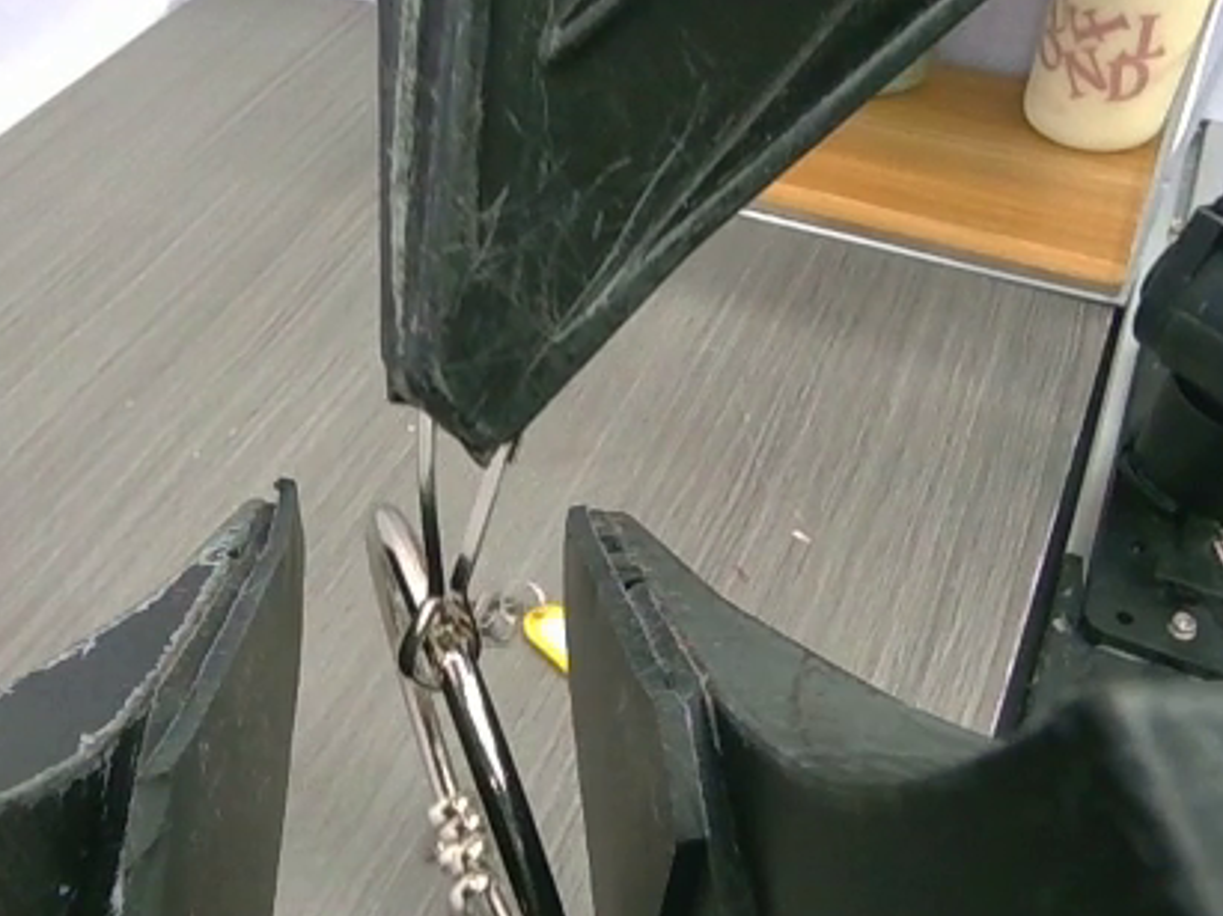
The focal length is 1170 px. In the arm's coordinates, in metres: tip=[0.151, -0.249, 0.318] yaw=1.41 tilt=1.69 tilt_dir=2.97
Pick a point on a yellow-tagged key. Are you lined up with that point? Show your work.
Yellow-tagged key: pixel (540, 617)
Going straight down, the gripper lands at: (440, 536)
Error right in the picture: about 0.010 m
Error up in the picture: about 0.197 m (as if seen from straight overhead; perspective puts the point's pixel below the landing spot)
Picture right, in the arm's axes = (cos(yaw), sin(yaw)) = (cos(1.41), sin(1.41)) = (0.160, 0.987)
Picture up, in the arm's axes = (-sin(yaw), cos(yaw)) = (-0.987, 0.160)
Move = error right * picture right + error up * picture up = 0.010 * (0.160, 0.987) + 0.197 * (-0.987, 0.160) = (-0.193, 0.041) m
Target = tip + move = (0.151, -0.249) + (-0.193, 0.041) = (-0.042, -0.208) m
Distance to move = sqrt((-0.193)^2 + 0.041^2) = 0.197 m
Lined up (within 0.02 m)? 0.197 >= 0.02, so no
